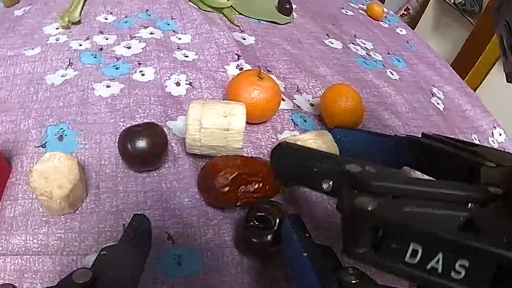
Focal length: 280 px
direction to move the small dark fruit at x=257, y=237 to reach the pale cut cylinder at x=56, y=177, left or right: left
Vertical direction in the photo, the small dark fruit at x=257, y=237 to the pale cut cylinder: up.
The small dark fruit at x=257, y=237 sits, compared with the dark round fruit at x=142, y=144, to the right in the photo.
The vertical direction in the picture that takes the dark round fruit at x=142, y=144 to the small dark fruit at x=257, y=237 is down.
